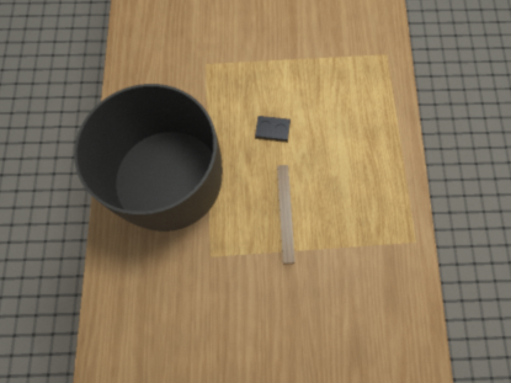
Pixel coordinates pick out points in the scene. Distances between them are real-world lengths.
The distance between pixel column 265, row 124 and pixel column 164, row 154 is 21 cm.
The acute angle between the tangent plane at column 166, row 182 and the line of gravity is 90°.
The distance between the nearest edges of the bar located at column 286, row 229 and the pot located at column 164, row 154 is 10 cm.
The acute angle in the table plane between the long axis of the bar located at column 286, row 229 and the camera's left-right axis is 88°.
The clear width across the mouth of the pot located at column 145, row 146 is 22 cm.
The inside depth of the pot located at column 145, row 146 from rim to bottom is 16 cm.
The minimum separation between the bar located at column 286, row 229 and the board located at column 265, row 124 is 5 cm.
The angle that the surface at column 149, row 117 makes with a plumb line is 5°.
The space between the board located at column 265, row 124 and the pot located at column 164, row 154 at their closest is 8 cm.
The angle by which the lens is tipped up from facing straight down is 18°.
